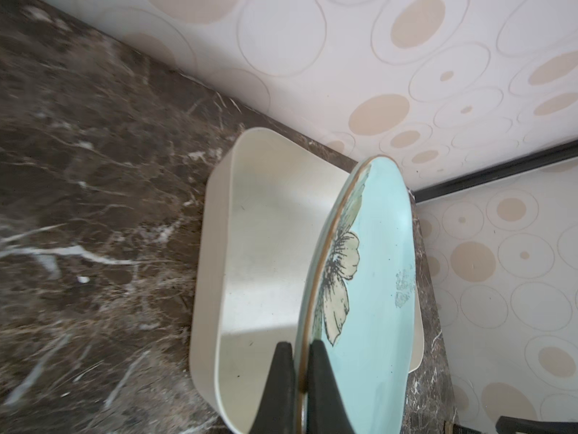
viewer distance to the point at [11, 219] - 17.9 centimetres
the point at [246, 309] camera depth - 27.2 centimetres
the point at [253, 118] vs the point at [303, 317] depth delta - 26.3 centimetres
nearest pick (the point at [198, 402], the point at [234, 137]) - the point at [198, 402]
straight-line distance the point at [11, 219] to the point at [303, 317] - 22.2 centimetres
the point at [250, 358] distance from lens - 26.5 centimetres
